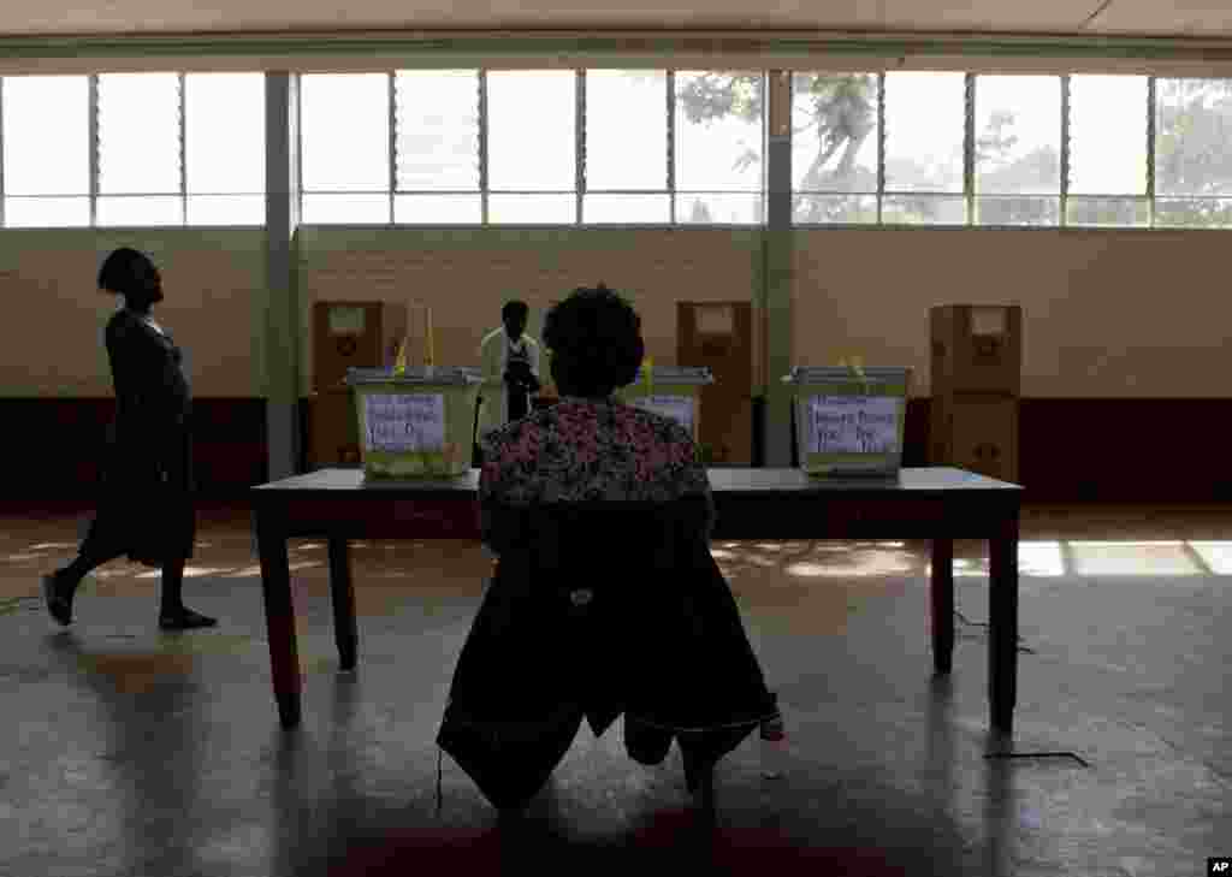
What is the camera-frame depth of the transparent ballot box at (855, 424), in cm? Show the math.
Opposite edges: (794, 418), (905, 418)
Actual span parallel to the image plane ≈ 26.9 cm
Span in pixels = 905 - 794 = 111 px
Focal length ≈ 1220 px
Depth = focal length · actual span / span in pixels = 1220 · 26.9 / 111 = 295.7 cm
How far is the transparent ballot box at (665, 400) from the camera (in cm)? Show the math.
Opposite edges: (624, 394), (701, 394)
Actual span parallel to the image plane ≈ 19.7 cm
Span in pixels = 701 - 624 = 77 px
Depth = focal length · actual span / span in pixels = 1220 · 19.7 / 77 = 312.1 cm
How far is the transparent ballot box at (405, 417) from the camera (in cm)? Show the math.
Opposite edges: (348, 385), (479, 385)
Actual span parallel to the image plane ≈ 31.1 cm
Span in pixels = 479 - 348 = 131 px
Depth = focal length · actual span / span in pixels = 1220 · 31.1 / 131 = 289.6 cm
